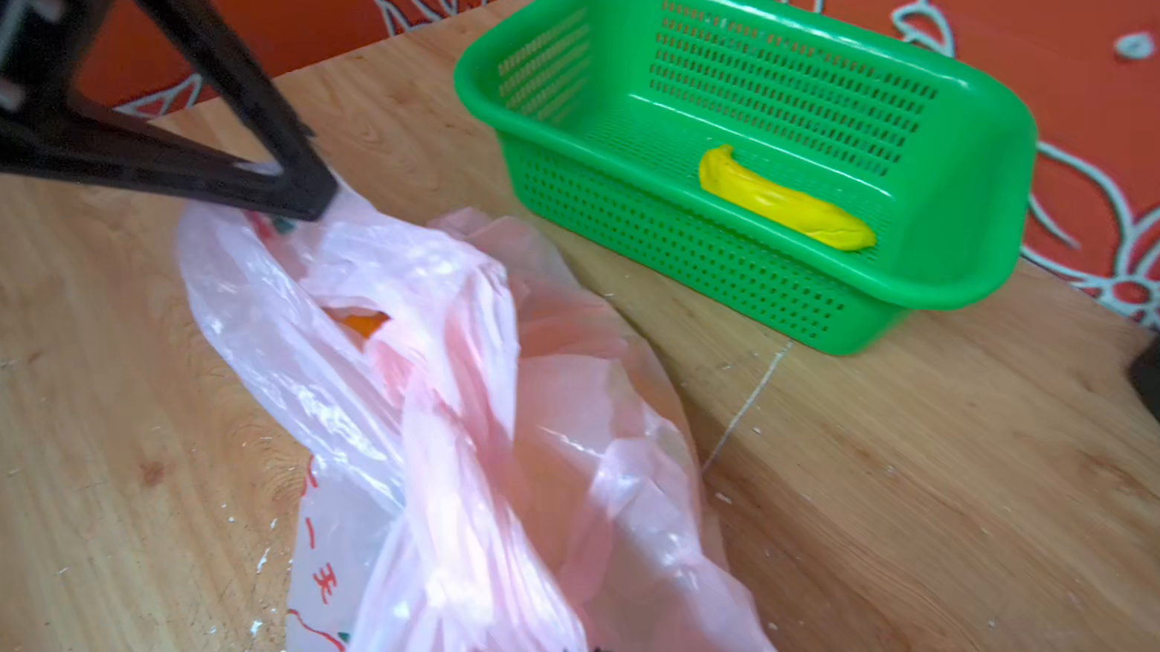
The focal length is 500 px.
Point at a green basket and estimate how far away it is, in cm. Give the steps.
Pixel: (975, 195)
Opposite edges: (458, 63), (1020, 248)
Size in the image = √((1020 − 458)² + (248 − 63)²) = 592 px
Physical size ≈ 36.8 cm
Depth = focal length × physical size ÷ size in the image = 500 × 36.8 ÷ 592 = 31.1 cm
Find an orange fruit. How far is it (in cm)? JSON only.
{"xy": [356, 323], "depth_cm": 14.6}
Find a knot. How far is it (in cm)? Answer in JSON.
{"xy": [460, 496], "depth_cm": 10.5}
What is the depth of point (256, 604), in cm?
25.5
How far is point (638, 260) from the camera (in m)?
0.382
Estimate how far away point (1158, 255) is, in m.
0.388
